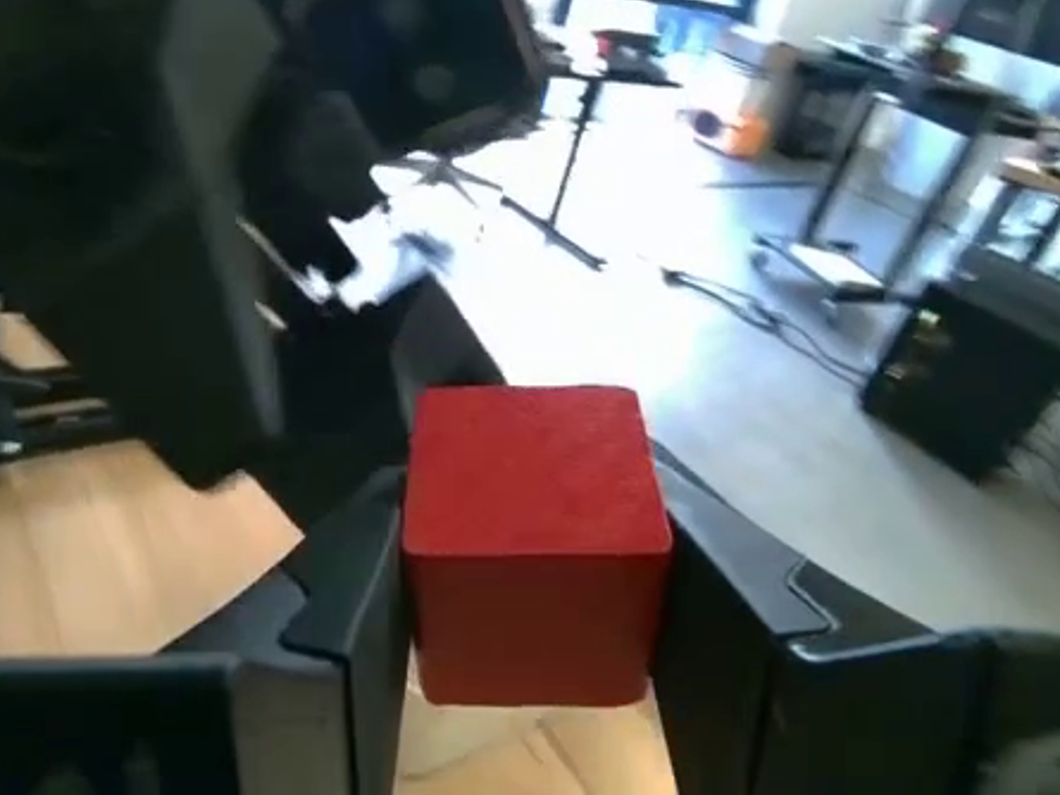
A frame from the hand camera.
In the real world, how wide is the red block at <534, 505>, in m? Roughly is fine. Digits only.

0.03

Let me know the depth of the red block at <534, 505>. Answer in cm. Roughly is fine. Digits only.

9

